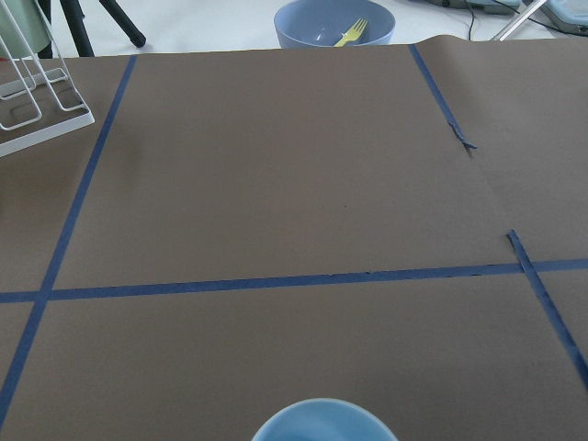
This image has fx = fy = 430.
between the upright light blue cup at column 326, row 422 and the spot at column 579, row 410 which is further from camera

spot at column 579, row 410

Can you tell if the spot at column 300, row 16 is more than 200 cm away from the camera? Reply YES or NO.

NO

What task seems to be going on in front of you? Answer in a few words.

Possibly handling or arranging dishes

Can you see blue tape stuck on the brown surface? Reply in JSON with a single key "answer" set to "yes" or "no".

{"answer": "yes"}

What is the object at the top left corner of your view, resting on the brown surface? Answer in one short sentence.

It is a white wire rack.

